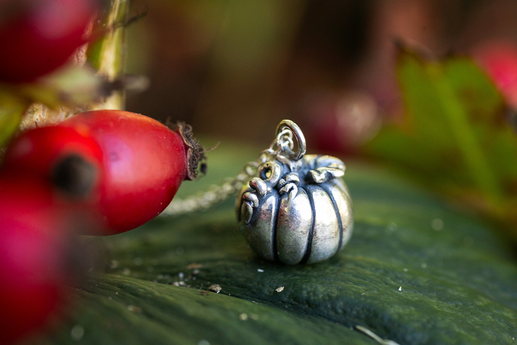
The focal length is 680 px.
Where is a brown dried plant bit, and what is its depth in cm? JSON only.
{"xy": [191, 150], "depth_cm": 6.8}
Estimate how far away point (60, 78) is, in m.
0.057
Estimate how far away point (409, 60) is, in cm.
10.5
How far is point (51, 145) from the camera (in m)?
0.054
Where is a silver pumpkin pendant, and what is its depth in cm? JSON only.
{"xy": [295, 202], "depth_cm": 7.1}
